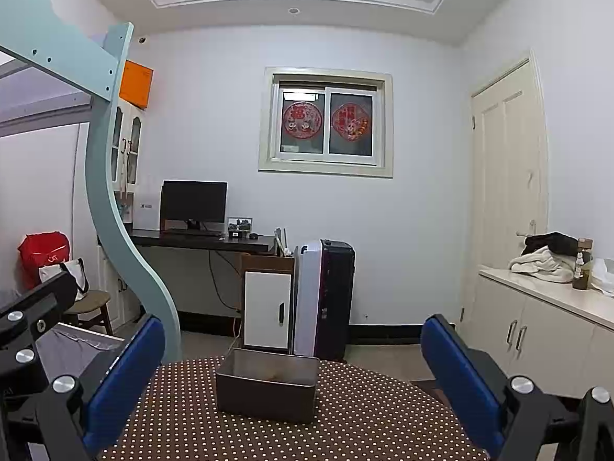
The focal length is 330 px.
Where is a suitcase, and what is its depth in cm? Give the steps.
Position in the image: (323, 283)
Endpoints: (294, 298), (350, 300)
Span in the image = √((350 - 294)² + (300 - 298)²) = 56 px
True span ≈ 33.7 cm
Distance = focal length · true span / span in the image = 330 · 33.7 / 56 = 198.6 cm
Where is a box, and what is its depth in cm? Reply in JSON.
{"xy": [265, 385], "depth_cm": 39.9}
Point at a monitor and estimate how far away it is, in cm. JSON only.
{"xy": [194, 202], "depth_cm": 230.6}
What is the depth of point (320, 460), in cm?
31.9
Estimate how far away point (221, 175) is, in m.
2.396
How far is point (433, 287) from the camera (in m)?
2.373
